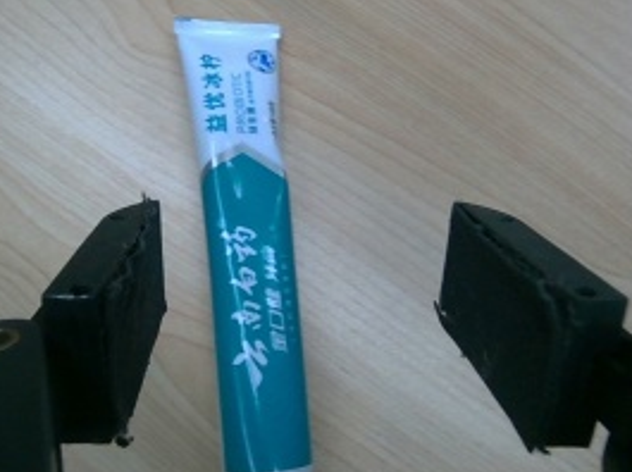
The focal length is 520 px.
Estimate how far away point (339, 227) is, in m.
0.210
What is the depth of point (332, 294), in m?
0.202
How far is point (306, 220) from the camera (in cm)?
21.0
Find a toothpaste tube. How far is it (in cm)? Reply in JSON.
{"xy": [230, 48], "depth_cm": 21.6}
